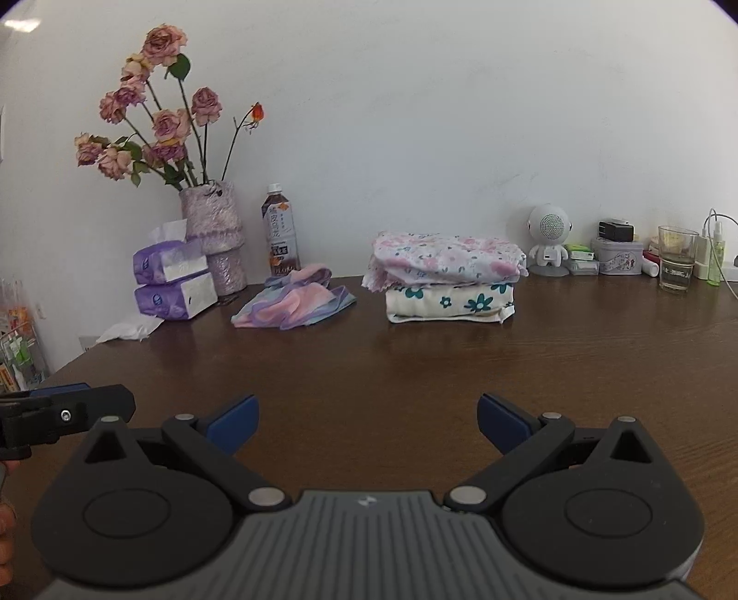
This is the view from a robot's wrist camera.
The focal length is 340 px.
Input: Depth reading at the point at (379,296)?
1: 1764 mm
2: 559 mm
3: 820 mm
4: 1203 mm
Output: 2
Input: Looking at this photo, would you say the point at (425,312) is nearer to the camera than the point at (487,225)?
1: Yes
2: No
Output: 1
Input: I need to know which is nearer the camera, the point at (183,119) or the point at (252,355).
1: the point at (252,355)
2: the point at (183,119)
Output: 1
